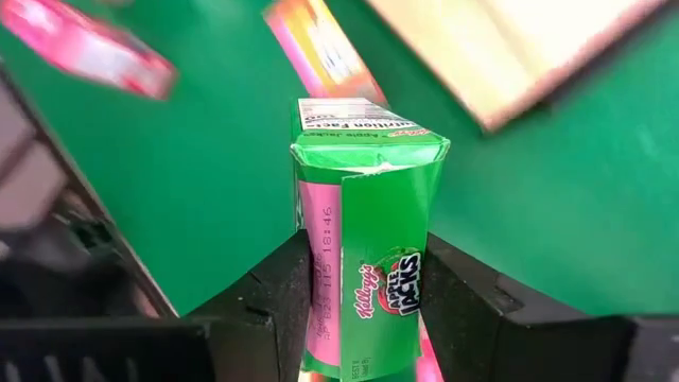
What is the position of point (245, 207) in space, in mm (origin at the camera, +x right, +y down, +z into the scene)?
(-105, 18, 397)

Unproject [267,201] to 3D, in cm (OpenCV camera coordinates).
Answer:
(-7.8, 1.1, 38.9)

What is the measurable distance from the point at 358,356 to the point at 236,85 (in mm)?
367

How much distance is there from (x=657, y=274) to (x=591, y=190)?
0.085 metres

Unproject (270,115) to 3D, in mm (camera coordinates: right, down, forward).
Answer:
(-75, -85, 386)

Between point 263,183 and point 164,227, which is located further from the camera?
point 164,227

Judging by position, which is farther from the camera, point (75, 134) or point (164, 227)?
point (75, 134)

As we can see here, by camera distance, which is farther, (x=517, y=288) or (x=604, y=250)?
(x=604, y=250)

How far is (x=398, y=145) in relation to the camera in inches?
3.33

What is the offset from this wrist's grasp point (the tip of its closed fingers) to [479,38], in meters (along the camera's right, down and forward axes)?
(0.106, -0.144, 0.175)

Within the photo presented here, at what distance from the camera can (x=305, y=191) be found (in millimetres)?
87

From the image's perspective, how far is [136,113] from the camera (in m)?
0.439

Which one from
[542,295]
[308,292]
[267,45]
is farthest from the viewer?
[267,45]

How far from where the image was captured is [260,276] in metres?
0.073

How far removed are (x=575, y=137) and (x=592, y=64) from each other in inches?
2.50

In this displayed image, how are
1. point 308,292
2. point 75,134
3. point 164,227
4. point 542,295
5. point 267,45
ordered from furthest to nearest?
point 75,134 → point 164,227 → point 267,45 → point 308,292 → point 542,295

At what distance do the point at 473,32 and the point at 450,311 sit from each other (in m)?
0.274

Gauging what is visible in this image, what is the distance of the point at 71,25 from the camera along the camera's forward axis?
30.0 cm

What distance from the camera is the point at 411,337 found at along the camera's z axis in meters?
0.097

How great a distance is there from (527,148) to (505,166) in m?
0.025

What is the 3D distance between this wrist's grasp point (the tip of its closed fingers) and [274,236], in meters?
0.291

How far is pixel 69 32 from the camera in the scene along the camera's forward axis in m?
0.301

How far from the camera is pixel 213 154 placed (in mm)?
408

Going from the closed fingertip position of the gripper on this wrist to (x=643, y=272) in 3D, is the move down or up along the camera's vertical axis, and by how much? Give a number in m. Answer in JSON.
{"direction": "down", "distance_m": 0.050}

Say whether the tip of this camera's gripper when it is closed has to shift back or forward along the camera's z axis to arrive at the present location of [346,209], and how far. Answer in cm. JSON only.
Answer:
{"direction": "back", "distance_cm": 2.7}

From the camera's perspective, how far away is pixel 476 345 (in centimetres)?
6.8
